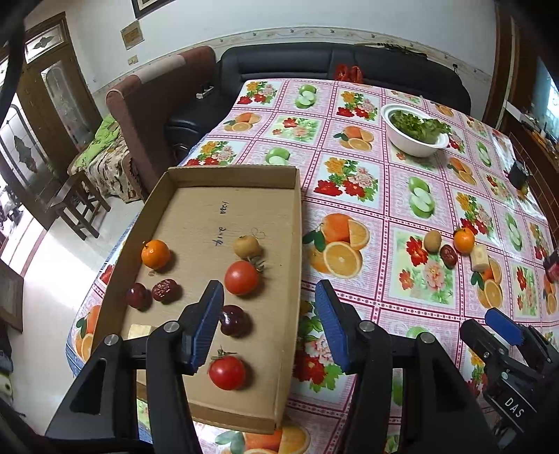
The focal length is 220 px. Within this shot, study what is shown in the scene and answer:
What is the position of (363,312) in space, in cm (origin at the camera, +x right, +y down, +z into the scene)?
(9.7, 8.6, 19.5)

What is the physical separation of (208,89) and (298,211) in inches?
59.91

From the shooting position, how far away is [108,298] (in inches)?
7.40

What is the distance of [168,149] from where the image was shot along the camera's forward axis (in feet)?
4.21

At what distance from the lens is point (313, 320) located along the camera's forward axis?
0.20 metres

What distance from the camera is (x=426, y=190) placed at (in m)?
0.28

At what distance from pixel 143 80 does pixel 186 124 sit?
410mm

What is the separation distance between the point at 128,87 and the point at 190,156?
0.97m

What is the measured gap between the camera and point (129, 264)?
0.23 meters

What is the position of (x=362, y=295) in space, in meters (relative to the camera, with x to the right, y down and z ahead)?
(0.099, 0.071, 0.205)

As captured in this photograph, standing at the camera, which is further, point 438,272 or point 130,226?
point 130,226

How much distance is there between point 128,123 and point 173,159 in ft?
1.50

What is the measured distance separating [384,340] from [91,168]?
2.20 m

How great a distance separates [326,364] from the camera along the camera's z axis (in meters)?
0.17

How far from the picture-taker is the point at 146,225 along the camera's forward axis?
26.3 centimetres

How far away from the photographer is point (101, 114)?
2.08 metres

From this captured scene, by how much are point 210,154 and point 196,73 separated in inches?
54.41

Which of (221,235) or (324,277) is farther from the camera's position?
(221,235)

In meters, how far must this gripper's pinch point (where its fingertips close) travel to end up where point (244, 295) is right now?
0.10

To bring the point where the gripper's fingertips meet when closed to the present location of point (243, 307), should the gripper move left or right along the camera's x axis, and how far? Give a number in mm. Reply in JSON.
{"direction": "left", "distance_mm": 25}

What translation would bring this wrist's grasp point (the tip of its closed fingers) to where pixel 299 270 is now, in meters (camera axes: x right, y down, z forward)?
(0.028, 0.003, 0.061)

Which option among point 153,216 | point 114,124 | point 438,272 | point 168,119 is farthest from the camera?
point 114,124

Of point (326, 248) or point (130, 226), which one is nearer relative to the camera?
point (326, 248)

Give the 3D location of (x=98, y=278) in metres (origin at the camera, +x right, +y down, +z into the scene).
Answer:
(-0.254, 0.074, 0.240)

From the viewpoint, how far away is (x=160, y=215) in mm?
292

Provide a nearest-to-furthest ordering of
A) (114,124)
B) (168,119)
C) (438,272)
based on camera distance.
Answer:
1. (438,272)
2. (168,119)
3. (114,124)

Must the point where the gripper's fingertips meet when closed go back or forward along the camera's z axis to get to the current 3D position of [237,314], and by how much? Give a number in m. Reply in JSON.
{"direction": "forward", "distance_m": 0.053}
